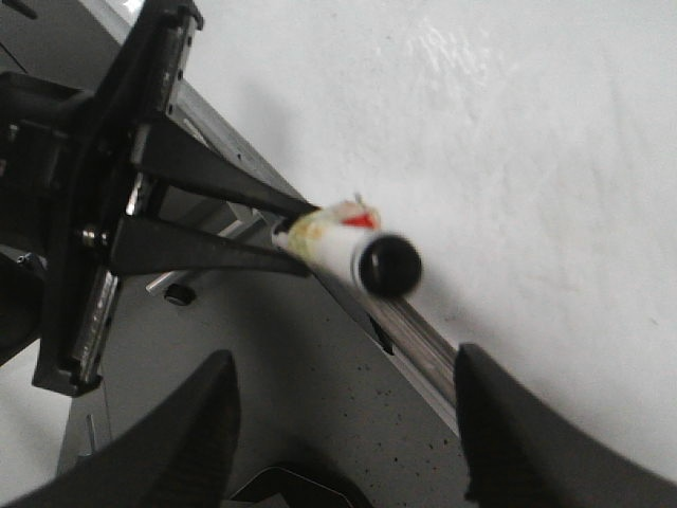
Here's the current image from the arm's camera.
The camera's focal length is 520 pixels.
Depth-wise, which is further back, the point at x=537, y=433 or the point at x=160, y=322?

point at x=160, y=322

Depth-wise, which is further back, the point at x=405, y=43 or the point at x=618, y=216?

point at x=405, y=43

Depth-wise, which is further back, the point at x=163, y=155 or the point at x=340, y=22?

point at x=340, y=22

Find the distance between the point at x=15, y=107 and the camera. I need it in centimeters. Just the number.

18.0

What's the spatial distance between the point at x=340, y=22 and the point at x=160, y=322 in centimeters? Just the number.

122.1

